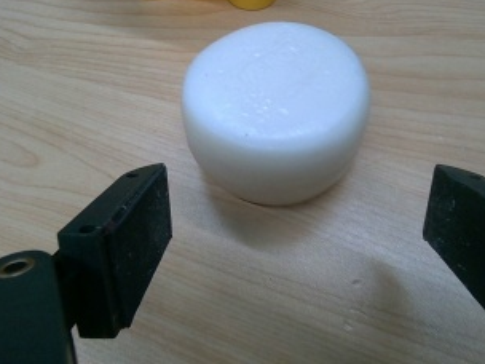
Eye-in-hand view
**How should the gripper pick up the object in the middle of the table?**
Move forward so the fingers are on either side of it, then close them gently around its rounded sides, since its smooth surface may slip.

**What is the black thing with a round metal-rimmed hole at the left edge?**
It is part of the gripper, one of its jaws.

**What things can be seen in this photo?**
A smooth white rounded object, part of a small yellow item and two black gripper fingers are visible over a light wood-grain surface.

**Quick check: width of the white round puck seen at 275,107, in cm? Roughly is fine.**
Approximately 6 centimetres.

